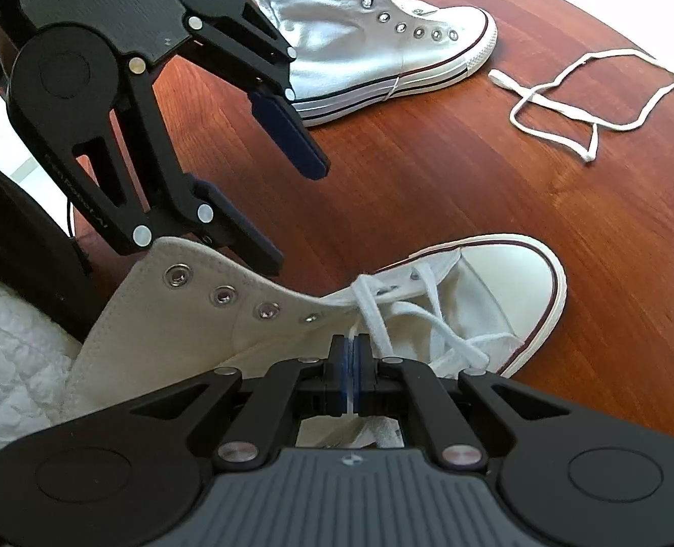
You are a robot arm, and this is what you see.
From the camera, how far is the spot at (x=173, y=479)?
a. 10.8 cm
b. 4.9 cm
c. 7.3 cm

b

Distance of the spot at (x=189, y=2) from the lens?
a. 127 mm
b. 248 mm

a

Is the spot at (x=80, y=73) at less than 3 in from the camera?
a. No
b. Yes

a

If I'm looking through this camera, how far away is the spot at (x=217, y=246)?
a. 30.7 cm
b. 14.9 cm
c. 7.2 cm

b

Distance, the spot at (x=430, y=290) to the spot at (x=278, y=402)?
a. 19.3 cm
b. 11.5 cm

b

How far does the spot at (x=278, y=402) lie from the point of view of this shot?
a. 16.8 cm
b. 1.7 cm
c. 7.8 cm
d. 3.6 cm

c

